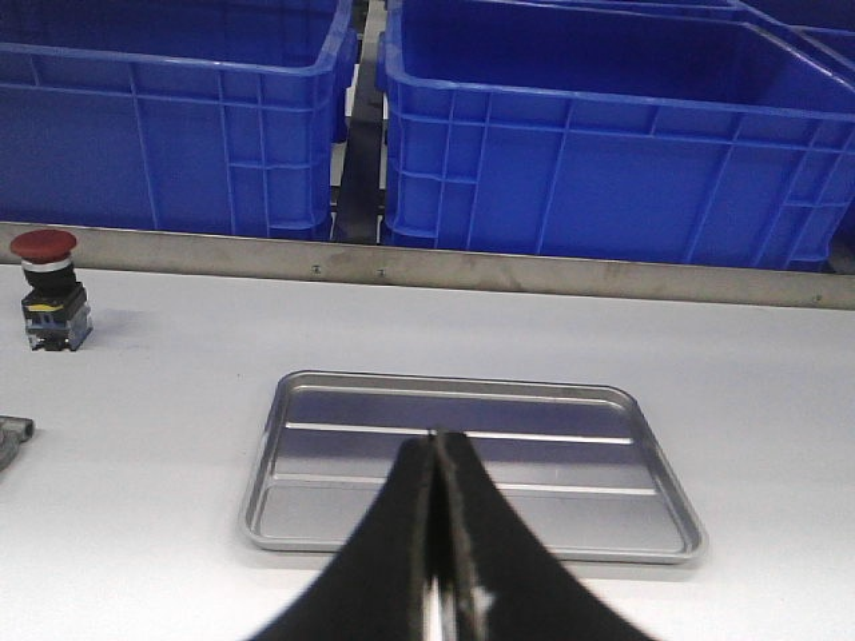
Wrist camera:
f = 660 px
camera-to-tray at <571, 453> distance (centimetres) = 41
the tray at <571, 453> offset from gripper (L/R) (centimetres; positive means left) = -9
